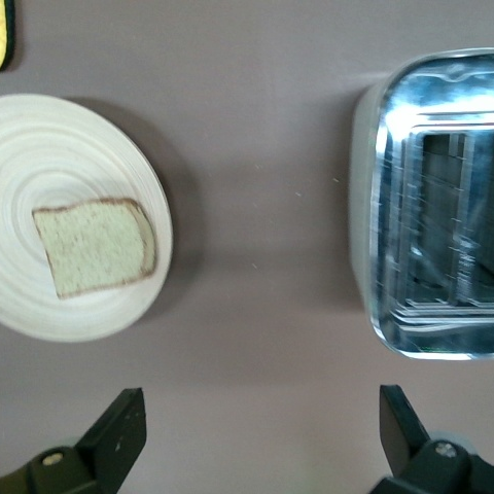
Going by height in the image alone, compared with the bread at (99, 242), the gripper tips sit lower.
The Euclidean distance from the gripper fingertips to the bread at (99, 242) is 391 mm.
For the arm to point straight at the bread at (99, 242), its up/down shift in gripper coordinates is 30 mm up.
